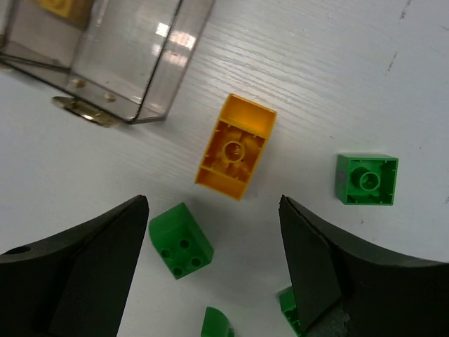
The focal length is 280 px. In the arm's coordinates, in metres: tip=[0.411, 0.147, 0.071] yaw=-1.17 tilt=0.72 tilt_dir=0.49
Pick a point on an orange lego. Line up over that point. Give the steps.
Orange lego: at (245, 123)
Going straight down, the gripper lands at: (218, 192)
Error right in the picture ≈ 0.017 m
Error up in the picture ≈ 0.043 m
Picture right, in the arm's axes = (cos(yaw), sin(yaw)) = (cos(-1.17), sin(-1.17)) = (0.390, -0.921)
Picture up, in the arm's axes = (-sin(yaw), cos(yaw)) = (0.921, 0.390)
Move = error right × picture right + error up × picture up = 0.017 × (0.390, -0.921) + 0.043 × (0.921, 0.390) = (0.046, 0.001) m
New position = tip + move = (0.411, 0.147) + (0.046, 0.001) = (0.457, 0.148) m
Length of the move = √(0.046² + 0.001²) = 0.046 m
Lined up before moving (within 0.02 m)? 0.046 ≥ 0.02, so no
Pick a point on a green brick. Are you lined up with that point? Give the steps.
Green brick: at (179, 241)
Going straight down, the gripper lands at: (218, 192)
Error right in the picture ≈ -0.029 m
Error up in the picture ≈ -0.042 m
Picture right, in the arm's axes = (cos(yaw), sin(yaw)) = (cos(-1.17), sin(-1.17)) = (0.390, -0.921)
Picture up, in the arm's axes = (-sin(yaw), cos(yaw)) = (0.921, 0.390)
Move = error right × picture right + error up × picture up = -0.029 × (0.390, -0.921) + (-0.042) × (0.921, 0.390) = (-0.050, 0.010) m
New position = tip + move = (0.411, 0.147) + (-0.050, 0.010) = (0.361, 0.157) m
Length of the move = √((-0.050)² + 0.010²) = 0.051 m
Lined up (within 0.02 m)? 0.051 ≥ 0.02, so no
